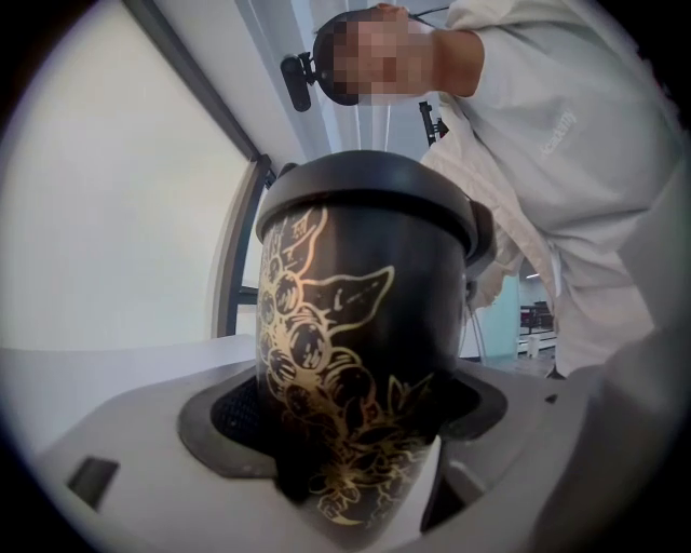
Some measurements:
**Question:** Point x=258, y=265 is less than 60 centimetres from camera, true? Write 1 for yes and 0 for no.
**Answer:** 0

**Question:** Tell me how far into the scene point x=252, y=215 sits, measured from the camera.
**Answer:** Point x=252, y=215 sits about 87.3 centimetres away.

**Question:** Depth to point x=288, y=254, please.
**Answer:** It's about 8.3 centimetres away.

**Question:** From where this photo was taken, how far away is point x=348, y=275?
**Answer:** That's 7.4 centimetres.

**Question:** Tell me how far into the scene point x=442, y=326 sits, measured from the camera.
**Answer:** Somewhere near 8.1 centimetres.

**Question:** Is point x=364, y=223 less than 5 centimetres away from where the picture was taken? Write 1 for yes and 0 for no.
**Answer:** 0

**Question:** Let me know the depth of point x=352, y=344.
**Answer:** 7.1 centimetres, roughly.

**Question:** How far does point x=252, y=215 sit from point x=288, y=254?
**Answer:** approx 103.9 centimetres

